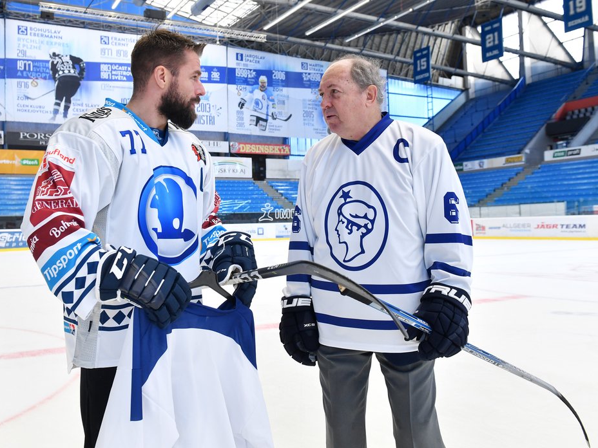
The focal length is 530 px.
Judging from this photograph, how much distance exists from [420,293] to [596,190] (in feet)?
55.0

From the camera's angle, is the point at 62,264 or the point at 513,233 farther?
the point at 513,233

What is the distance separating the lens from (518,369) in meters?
1.53

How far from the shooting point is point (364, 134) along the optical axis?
1518 mm

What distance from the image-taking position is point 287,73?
19.2 meters

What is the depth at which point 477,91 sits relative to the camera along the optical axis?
1058 inches

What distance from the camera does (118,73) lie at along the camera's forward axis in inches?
654

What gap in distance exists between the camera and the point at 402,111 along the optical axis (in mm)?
24235

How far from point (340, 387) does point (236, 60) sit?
18.2 meters

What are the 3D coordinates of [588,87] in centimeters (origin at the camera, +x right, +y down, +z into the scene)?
(1191, -563, 2163)

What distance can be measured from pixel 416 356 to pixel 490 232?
12.9m

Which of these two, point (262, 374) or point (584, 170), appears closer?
point (262, 374)

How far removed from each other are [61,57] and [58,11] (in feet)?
6.29

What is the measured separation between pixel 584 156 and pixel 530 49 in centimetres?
713

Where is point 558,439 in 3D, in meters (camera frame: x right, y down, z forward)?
(0.94, 0.78, 1.90)

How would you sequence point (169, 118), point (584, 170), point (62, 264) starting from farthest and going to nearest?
1. point (584, 170)
2. point (169, 118)
3. point (62, 264)

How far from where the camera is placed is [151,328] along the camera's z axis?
1169 mm

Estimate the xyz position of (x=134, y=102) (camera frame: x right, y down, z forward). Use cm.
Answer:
(-43, -32, 141)

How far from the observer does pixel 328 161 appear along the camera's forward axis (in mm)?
1524

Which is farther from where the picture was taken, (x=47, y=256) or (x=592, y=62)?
(x=592, y=62)

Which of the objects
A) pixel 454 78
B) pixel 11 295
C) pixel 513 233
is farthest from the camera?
pixel 454 78

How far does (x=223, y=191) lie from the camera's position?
18.3 meters

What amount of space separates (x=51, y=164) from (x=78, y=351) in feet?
1.49
